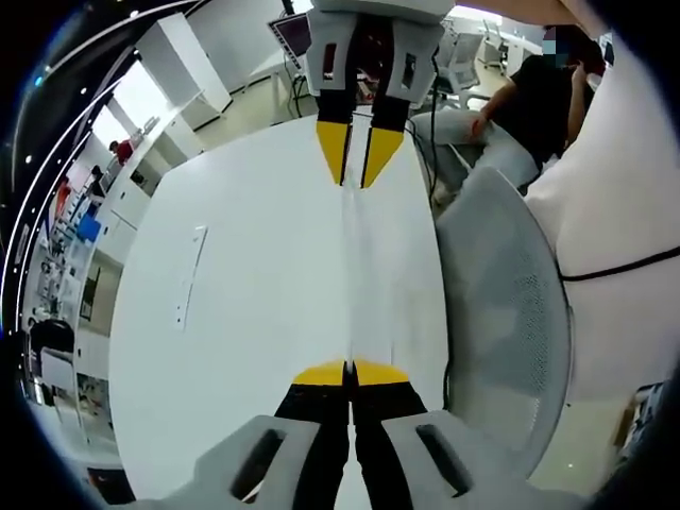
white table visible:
yes
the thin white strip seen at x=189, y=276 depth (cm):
48.9
